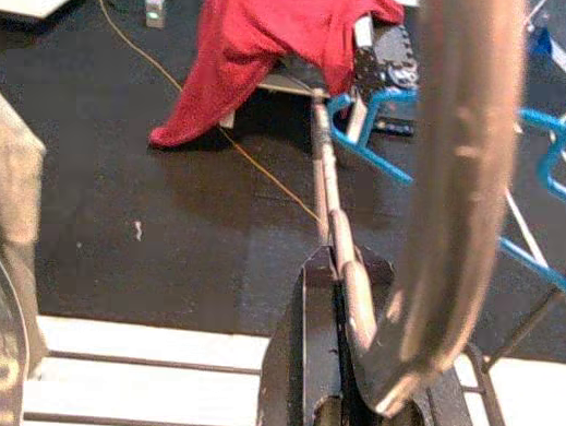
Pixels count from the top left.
Compute the depth of point (434, 417) in camera coordinates. Use centimetres. Number only.
Answer:
6.2
Compute the depth of point (139, 237) in camera coordinates. Use centimetres. Number only.
Answer:
114.3
Compute the depth of point (212, 59) in camera coordinates. Use centimetres. Number only.
Answer:
121.8
Compute the depth of point (460, 217) in camera coordinates. Use centimetres. Number only.
Answer:
4.8
Compute the depth of point (481, 397) in camera coordinates. Use centimetres. Number only.
Answer:
96.0
